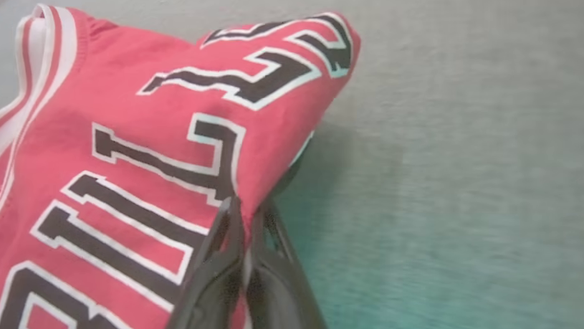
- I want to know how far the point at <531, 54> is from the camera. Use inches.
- 6.7 in
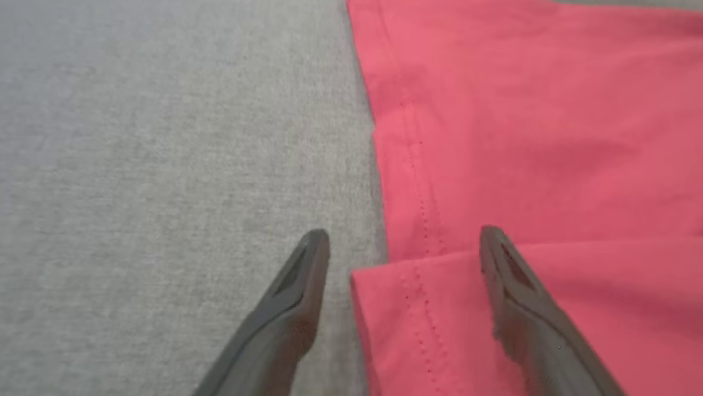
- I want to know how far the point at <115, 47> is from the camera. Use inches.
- 7.1 in
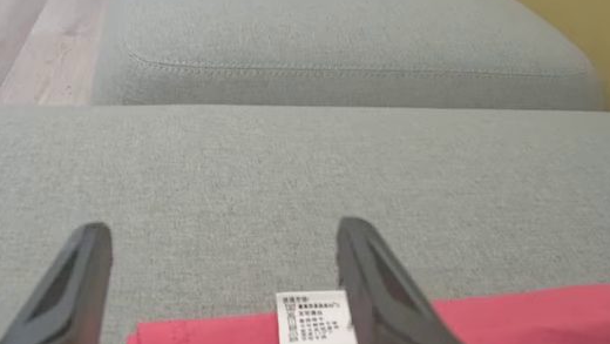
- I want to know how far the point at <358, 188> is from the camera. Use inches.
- 12.7 in
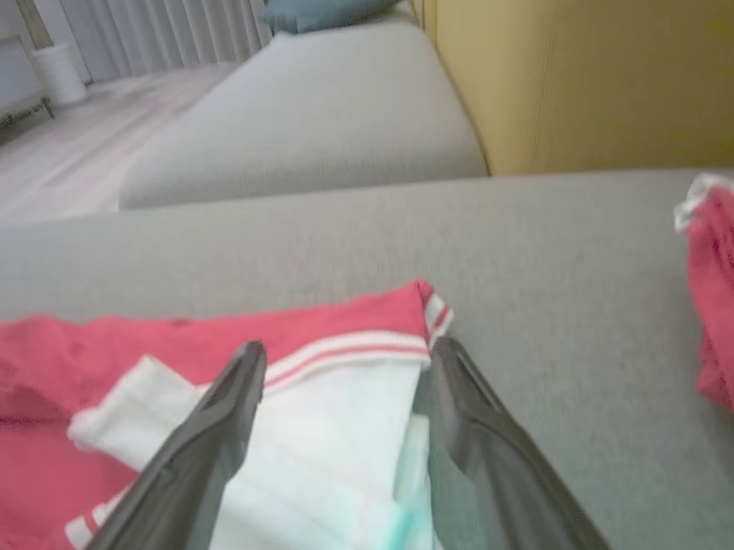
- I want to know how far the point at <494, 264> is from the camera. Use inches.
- 10.9 in
